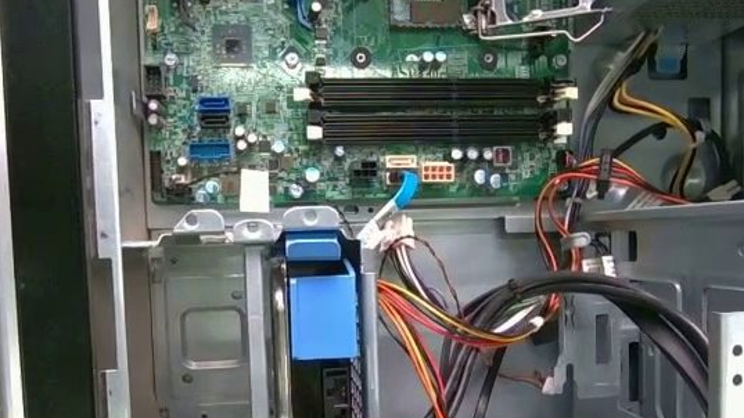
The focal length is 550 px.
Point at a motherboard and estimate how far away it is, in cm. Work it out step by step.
Position in the image: (313, 58)
Endpoints: (143, 64), (568, 64)
Size in pixels = 568 - 143 = 425 px
Actual size ~ 24.5 cm
Depth = focal length * actual size / size in pixels = 550 * 24.5 / 425 = 31.7 cm
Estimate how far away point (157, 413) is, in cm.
30.9
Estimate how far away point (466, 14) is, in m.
0.316
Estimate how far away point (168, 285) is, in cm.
32.1
